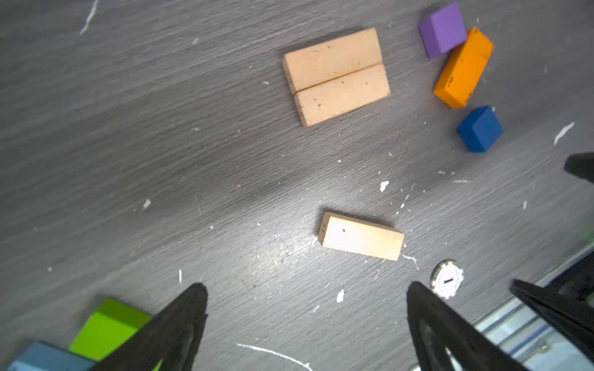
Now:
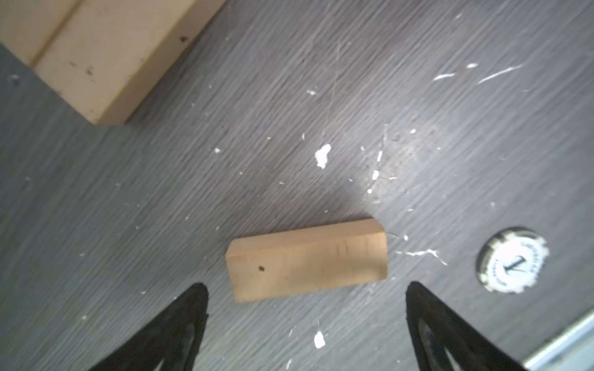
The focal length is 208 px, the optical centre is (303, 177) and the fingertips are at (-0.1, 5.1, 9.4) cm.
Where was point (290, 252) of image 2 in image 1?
[359, 227]
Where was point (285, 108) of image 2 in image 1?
[376, 155]
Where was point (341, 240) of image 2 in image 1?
[384, 230]
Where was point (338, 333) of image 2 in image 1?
[352, 295]
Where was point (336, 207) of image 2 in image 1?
[380, 215]
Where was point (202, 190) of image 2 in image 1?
[322, 177]
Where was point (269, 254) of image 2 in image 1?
[350, 224]
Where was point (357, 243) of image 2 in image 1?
[391, 236]
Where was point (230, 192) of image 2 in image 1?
[335, 185]
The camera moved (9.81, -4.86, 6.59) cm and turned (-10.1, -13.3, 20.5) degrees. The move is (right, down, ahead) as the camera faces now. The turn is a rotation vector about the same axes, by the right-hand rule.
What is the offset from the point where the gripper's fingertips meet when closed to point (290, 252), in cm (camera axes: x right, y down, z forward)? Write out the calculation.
Same point in image 1: (359, 227)
Lens distortion: small
With the camera's turn undone = (359, 227) rotated by (10.1, 13.3, -20.5) degrees = (422, 160)
Shift in x = 422 - 290 = 132 px
Pixels from centre = 422 - 303 = 119 px
Depth = (focal length * move right - pixels from centre * move ahead) / shift = (208 * 9.81 - 119 * 6.59) / 132 = (2040.48 - 784.21) / 132 = 1256.27 / 132 = 9.5 cm
Right of the camera ~ -0.6 cm
Down from the camera ~ 3.2 cm
From the fingertips = (right, down, depth) - fingertips = (-0.6, 3.2, 9.5) - (-0.1, 5.1, 9.4) = (-0.5, -1.9, 0.1) cm
Between the fingers? maybe
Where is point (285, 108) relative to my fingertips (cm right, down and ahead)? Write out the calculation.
Same point in image 1: (376, 155)
Lens distortion: small
With the camera's turn undone = (376, 155) rotated by (10.1, 13.3, -20.5) degrees = (418, 74)
Shift in x = 418 - 285 = 133 px
Pixels from centre = 418 - 303 = 115 px
Depth = (focal length * move right - pixels from centre * move ahead) / shift = (208 * 9.81 - 115 * 6.59) / 133 = (2040.48 - 757.85) / 133 = 1282.63 / 133 = 9.6 cm
Right of the camera ~ -0.8 cm
Down from the camera ~ -3.0 cm
From the fingertips = (right, down, depth) - fingertips = (-0.8, -3.0, 9.6) - (-0.1, 5.1, 9.4) = (-0.7, -8.1, 0.2) cm
Between the fingers? no
